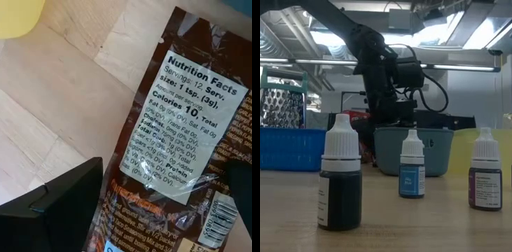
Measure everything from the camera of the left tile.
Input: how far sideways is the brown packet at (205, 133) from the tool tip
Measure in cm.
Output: 1.5 to the right
